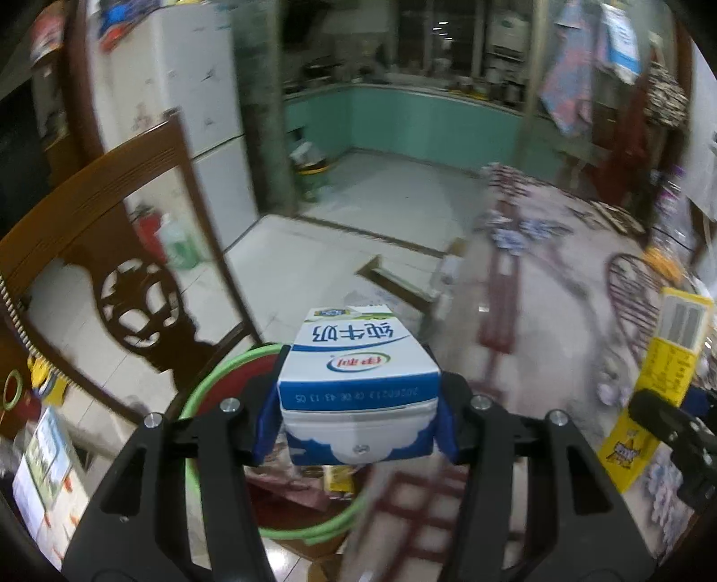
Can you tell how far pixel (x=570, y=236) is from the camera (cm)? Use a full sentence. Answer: The camera sees pixel (x=570, y=236) at a depth of 40.9 cm.
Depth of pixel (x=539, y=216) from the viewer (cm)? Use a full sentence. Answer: From the lens, pixel (x=539, y=216) is about 44.5 cm away.
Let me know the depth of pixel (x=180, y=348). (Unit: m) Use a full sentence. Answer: In this image, the depth of pixel (x=180, y=348) is roughly 0.437 m.
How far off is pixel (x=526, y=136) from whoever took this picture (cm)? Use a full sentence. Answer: The estimated depth of pixel (x=526, y=136) from the camera is 87.3 cm.
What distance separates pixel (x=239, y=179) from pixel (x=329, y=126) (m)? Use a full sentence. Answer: Between pixel (x=239, y=179) and pixel (x=329, y=126), the distance is 1.117 m.
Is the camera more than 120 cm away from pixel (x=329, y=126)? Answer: Yes.
